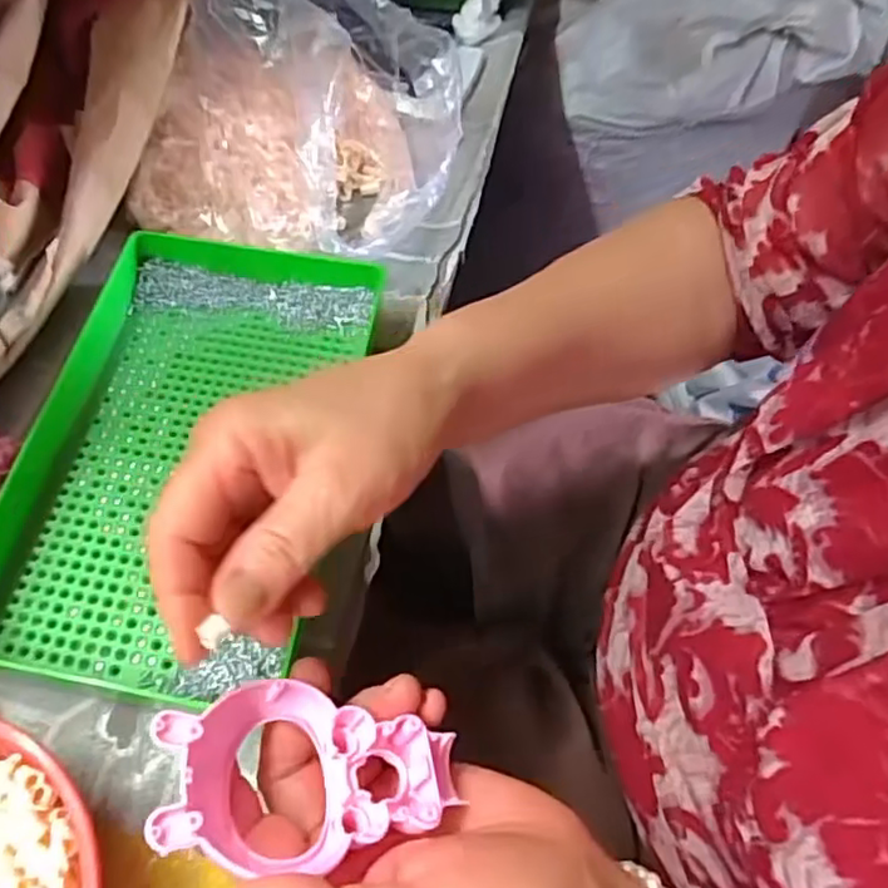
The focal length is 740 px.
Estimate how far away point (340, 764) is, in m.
0.23
